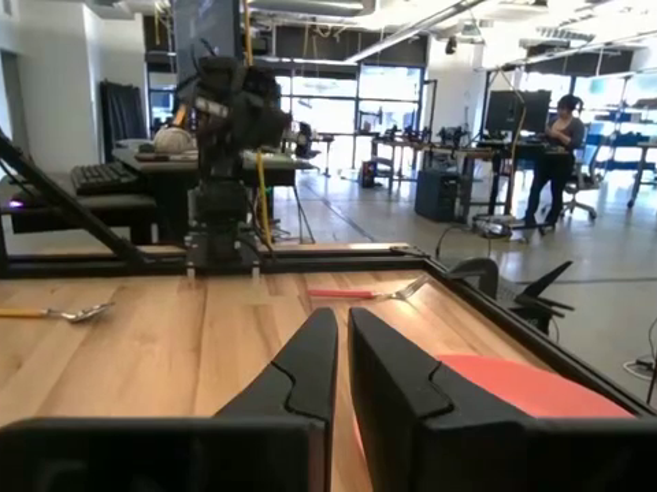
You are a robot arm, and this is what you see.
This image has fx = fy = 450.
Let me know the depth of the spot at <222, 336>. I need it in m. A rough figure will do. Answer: 0.53
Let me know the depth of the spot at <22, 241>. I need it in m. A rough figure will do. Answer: 0.82
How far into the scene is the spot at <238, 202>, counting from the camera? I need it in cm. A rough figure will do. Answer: 73
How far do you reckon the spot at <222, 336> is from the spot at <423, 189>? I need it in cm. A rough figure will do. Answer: 468
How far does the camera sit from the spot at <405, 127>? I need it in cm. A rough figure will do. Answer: 571
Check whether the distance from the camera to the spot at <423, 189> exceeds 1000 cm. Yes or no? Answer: No
